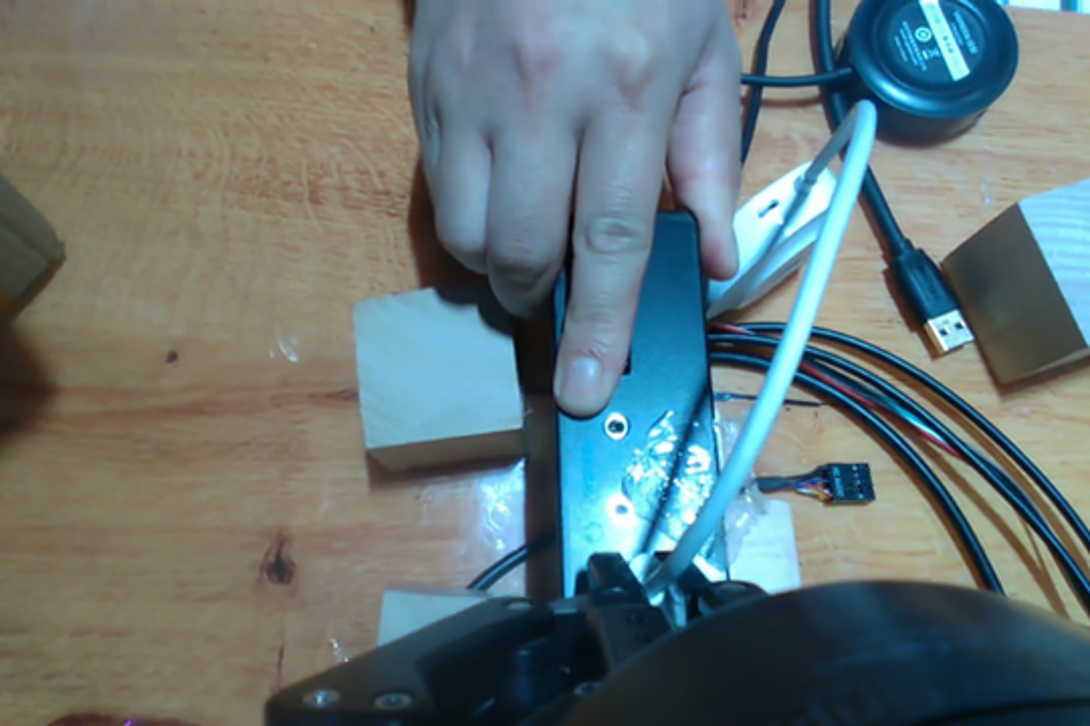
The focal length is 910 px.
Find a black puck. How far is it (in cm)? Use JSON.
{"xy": [927, 49], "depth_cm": 32.8}
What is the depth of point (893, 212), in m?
0.336
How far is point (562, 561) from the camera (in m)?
0.229
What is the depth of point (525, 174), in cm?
21.9
